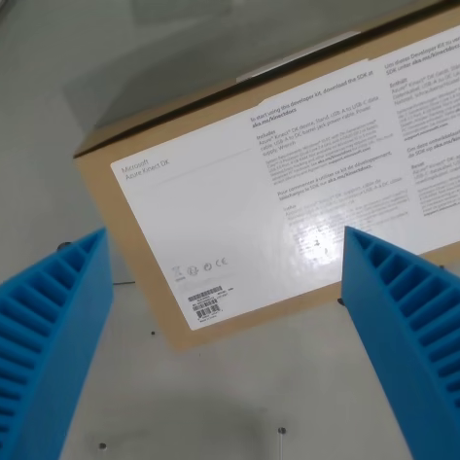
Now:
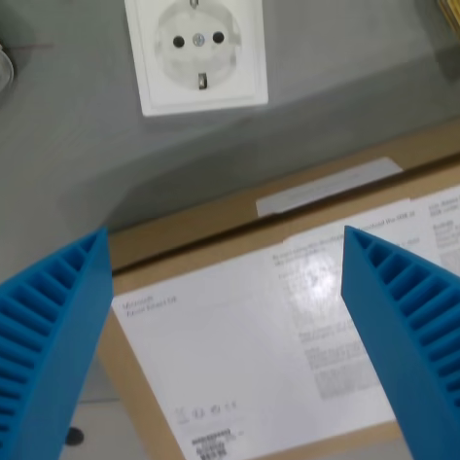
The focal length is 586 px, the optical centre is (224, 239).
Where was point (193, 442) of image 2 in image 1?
[189, 299]
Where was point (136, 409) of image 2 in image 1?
[139, 269]
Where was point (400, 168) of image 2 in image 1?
[358, 32]
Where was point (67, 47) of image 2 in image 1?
out of view
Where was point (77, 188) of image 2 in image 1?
[80, 79]
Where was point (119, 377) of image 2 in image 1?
[122, 238]
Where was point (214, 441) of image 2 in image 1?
[208, 297]
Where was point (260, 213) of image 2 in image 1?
[238, 80]
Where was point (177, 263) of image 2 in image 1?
[167, 127]
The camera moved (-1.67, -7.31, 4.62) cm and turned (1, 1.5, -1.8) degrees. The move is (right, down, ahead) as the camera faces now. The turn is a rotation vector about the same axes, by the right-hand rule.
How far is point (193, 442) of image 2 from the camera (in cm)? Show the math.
In image 1: (189, 299)
Lens distortion: small
Corrected for the turn = (189, 299) rotated by (-1, -1.5, 1.8) degrees = (171, 308)
Shift in y = 308 - 442 = -134 px
Pixels from centre = 308 - 239 = 69 px
Depth = (focal length * move down - pixels from centre * move ahead) / shift = (586 * (-7.31) - 69 * 4.62) / (-134) = (-4283.66 - 318.78) / (-134) = -4602.44 / (-134) = 34.3 cm
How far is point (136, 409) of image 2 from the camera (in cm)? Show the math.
In image 1: (139, 269)
Lens distortion: small
Corrected for the turn = (139, 269) rotated by (-1, -1.5, 1.8) degrees = (122, 276)
Shift in y = 276 - 409 = -133 px
Pixels from centre = 276 - 239 = 37 px
Depth = (focal length * move down - pixels from centre * move ahead) / shift = (586 * (-7.31) - 37 * 4.62) / (-133) = (-4283.66 - 170.94) / (-133) = -4454.6 / (-133) = 33.5 cm
